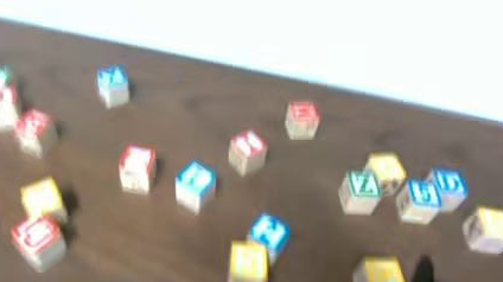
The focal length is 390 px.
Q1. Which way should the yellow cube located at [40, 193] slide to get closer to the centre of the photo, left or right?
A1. right

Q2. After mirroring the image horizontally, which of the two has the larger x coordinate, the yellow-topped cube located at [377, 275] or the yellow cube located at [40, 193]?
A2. the yellow cube

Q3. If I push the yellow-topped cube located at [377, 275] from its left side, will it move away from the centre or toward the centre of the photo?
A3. away from the centre

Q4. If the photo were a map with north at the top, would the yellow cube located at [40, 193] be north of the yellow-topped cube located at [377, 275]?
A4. yes

